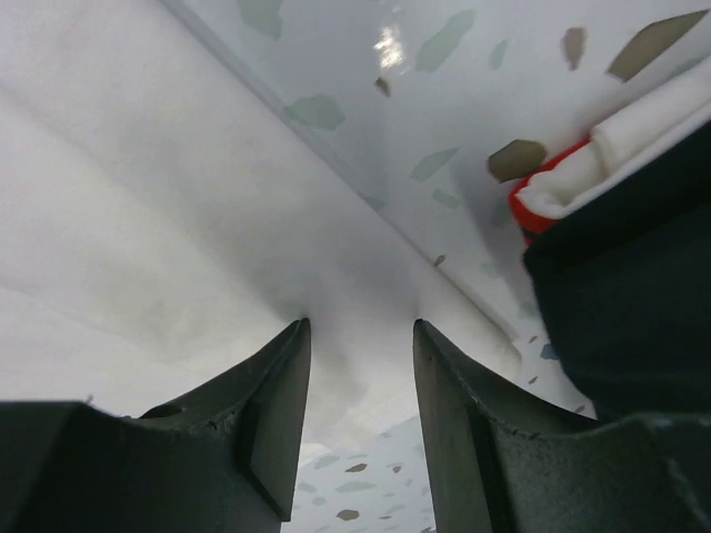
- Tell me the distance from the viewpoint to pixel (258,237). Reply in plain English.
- About 13.6 centimeters from the camera.
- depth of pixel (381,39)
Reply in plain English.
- Close to 10.5 centimeters.
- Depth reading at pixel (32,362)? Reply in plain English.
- 15.3 centimeters or so.
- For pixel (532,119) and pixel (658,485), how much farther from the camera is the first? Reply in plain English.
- 9.5 centimeters, approximately.
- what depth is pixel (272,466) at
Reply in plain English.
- Pixel (272,466) sits about 8.3 centimeters away.
